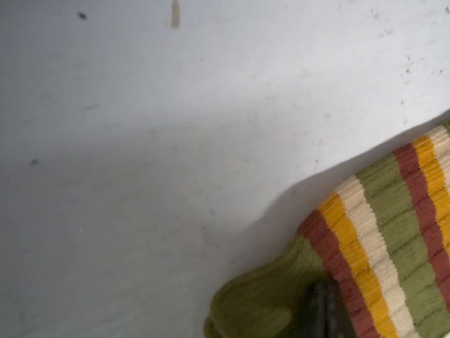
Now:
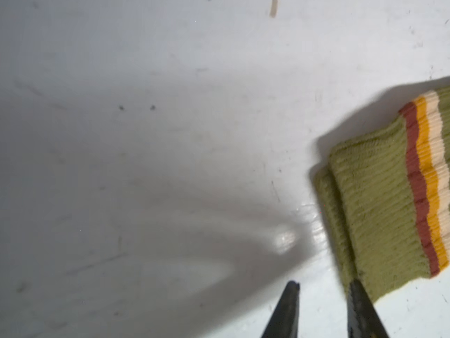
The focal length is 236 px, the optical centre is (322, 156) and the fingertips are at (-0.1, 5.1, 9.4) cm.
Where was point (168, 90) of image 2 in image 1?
[51, 139]
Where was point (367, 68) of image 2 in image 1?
[317, 73]
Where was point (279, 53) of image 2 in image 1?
[190, 71]
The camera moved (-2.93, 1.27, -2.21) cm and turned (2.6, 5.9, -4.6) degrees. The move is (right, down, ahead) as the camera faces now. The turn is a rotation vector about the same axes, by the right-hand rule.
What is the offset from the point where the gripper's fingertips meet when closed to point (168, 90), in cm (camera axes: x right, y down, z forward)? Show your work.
Same point in image 1: (51, 139)
Lens distortion: small
With the camera's turn undone = (51, 139) rotated by (-2.6, -5.9, 4.6) degrees = (-9, 122)
Parallax in x = -9 − 168 = -177 px
Pixels from centre = -9 − 322 = -331 px
Depth = (focal length × move right − pixels from centre × move ahead) / parallax = (236 × (-2.93) − (-331) × (-2.21)) / (-177) = (-691.48 − 731.51) / (-177) = -1422.99 / (-177) = 8.0 cm
Right of the camera ≈ -5.3 cm
Down from the camera ≈ -2.1 cm
From the fingertips = (right, down, depth) − fingertips = (-5.3, -2.1, 8.0) − (-0.1, 5.1, 9.4) = (-5.2, -7.2, -1.4) cm
Between the fingers? no
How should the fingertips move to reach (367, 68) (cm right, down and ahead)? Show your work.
Same point in image 1: (317, 73)
Lens distortion: small
With the camera's turn undone = (317, 73) rotated by (-2.6, -5.9, 4.6) degrees = (299, 83)
Parallax in x = 299 − 367 = -68 px
Pixels from centre = 299 − 322 = -23 px
Depth = (focal length × move right − pixels from centre × move ahead) / parallax = (236 × (-2.93) − (-23) × (-2.21)) / (-68) = (-691.48 − 50.83) / (-68) = -742.31 / (-68) = 10.9 cm
Right of the camera ≈ 2.1 cm
Down from the camera ≈ -3.8 cm
From the fingertips = (right, down, depth) − fingertips = (2.1, -3.8, 10.9) − (-0.1, 5.1, 9.4) = (2.2, -8.9, 1.5) cm
Between the fingers? no
